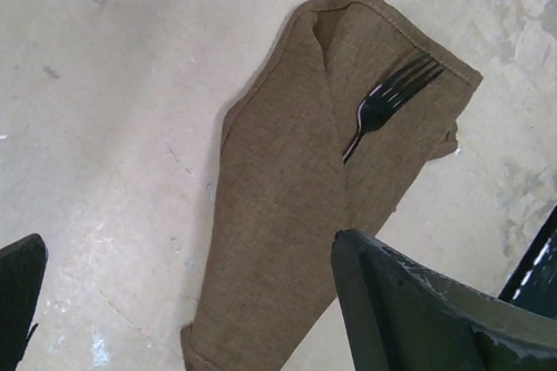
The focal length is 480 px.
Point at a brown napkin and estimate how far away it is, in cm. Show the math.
Position in the image: (294, 195)
Endpoints: (181, 332), (414, 27)
Size in pixels = sqrt((414 - 181)^2 + (332 - 27)^2) = 384 px
Real size ≈ 25.3 cm
Distance from the camera = focal length * real size / size in pixels = 480 * 25.3 / 384 = 31.6 cm
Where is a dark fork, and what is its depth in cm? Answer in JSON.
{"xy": [419, 72], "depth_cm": 30.3}
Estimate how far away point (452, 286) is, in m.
0.103
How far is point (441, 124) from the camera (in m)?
0.310
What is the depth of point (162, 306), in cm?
33.3
